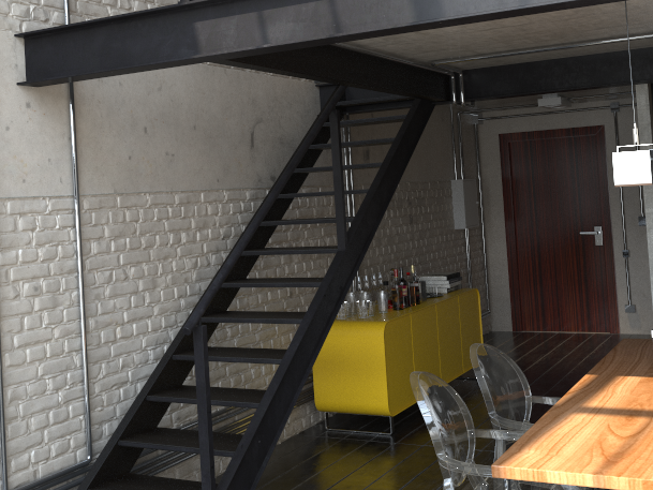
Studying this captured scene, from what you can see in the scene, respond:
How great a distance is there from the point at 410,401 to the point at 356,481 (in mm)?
1379

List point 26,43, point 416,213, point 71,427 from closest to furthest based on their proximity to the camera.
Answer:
point 26,43 < point 71,427 < point 416,213

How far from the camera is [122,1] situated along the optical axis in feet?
16.6

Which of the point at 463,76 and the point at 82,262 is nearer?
the point at 82,262

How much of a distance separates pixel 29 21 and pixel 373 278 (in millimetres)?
3828

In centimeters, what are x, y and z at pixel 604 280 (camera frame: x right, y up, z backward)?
(296, -36, -1055)

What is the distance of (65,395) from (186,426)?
104 cm

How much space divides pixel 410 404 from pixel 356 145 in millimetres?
1900

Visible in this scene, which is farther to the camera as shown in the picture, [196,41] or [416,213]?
[416,213]

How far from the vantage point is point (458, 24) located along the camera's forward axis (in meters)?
3.50

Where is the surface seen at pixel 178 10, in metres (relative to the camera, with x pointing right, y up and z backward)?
(-0.63, 1.00, -3.96)

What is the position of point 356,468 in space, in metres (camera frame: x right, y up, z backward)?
(0.17, -1.34, -5.91)

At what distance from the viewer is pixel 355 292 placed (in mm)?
7664

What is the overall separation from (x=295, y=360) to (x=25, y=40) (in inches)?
80.7

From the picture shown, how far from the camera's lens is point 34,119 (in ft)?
14.5

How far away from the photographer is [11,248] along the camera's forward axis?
428cm

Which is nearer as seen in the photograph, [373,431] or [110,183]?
[110,183]

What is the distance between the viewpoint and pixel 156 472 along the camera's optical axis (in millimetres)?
5200

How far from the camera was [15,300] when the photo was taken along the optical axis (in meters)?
4.31

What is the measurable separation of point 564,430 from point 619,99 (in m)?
7.31

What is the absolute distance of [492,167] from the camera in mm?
10915

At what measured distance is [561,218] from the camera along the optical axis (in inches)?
421

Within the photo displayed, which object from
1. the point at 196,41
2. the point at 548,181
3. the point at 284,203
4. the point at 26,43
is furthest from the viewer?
the point at 548,181
